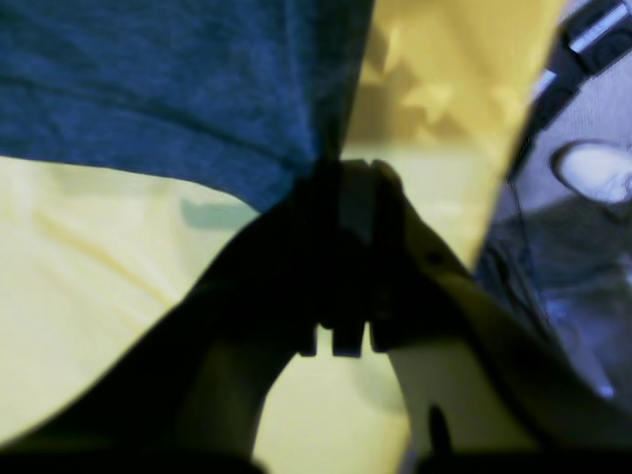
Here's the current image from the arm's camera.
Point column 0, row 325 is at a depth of 22.2 cm.
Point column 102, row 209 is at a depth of 17.6 cm.
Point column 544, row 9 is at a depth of 12.1 cm.
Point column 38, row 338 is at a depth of 22.5 cm.
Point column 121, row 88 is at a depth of 14.1 cm.
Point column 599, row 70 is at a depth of 83.5 cm.
